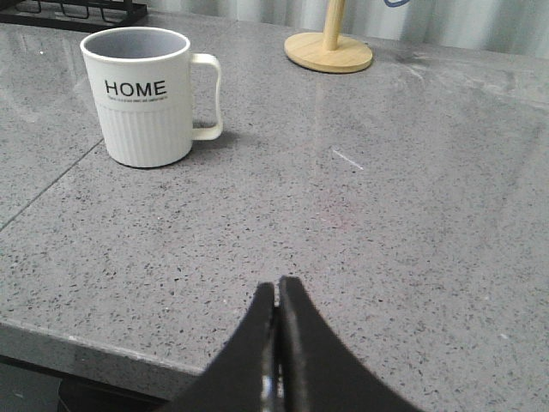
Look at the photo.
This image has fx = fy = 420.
How much more distant from the viewpoint is pixel <123, 93> than pixel <435, 318>?

5.9 centimetres

Camera-to-pixel <341, 334> range?

24.6 centimetres

Which has the larger distance to the camera, pixel <509, 209> or pixel <423, 87>?

pixel <423, 87>

Which of the two, pixel <362, 275> or pixel <421, 176>, is further from the camera?

pixel <421, 176>

I'd like to know the distance between pixel <435, 318> and pixel <421, 176>.

15.8 centimetres

